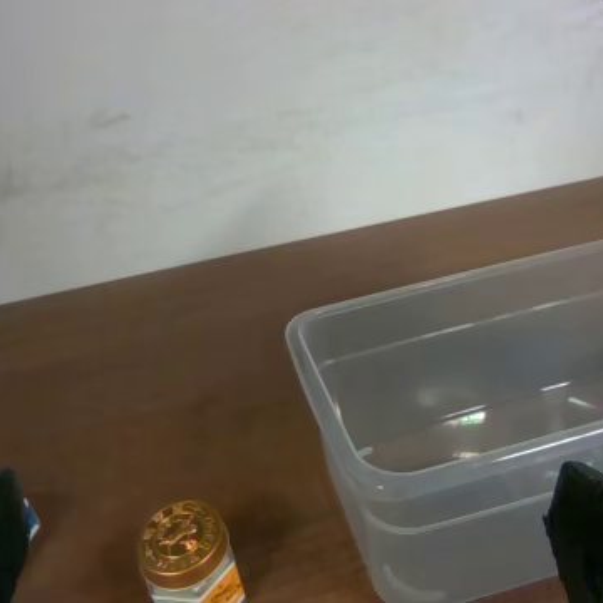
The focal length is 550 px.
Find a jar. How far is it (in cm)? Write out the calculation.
Position in the image: (188, 570)
Edge pixels: (141, 571), (229, 546)
Apparent size = sqrt((229 - 141)^2 + (571 - 546)^2) = 91 px
Physical size: about 3.9 cm
Distance = focal length * physical size / apparent size = 550 * 3.9 / 91 = 23.6 cm
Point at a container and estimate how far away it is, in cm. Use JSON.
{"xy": [498, 371], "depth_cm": 34.2}
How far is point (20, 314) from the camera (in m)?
0.574
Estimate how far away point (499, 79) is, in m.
0.611
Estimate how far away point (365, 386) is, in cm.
32.2
